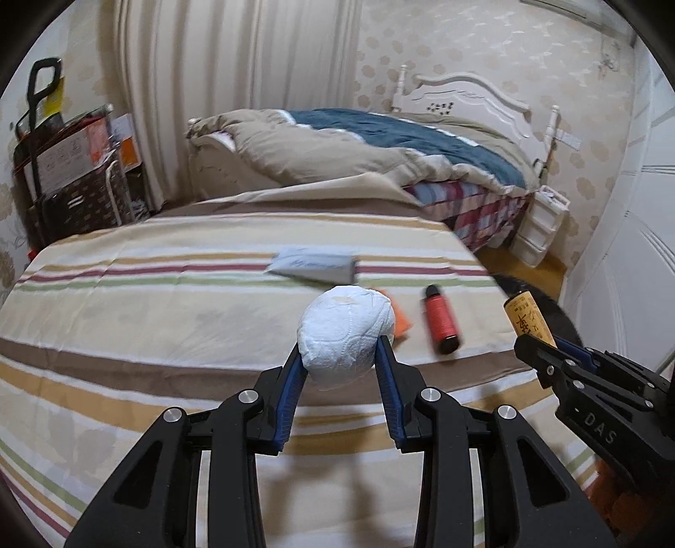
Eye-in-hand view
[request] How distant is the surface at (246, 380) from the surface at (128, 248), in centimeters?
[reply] The distance is about 26.1 cm.
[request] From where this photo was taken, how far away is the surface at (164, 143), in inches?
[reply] Roughly 49.9 in.
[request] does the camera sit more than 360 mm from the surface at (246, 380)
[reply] No.
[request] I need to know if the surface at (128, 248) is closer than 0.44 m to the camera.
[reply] Yes.
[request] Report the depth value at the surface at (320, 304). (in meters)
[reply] About 0.118 m from the camera.
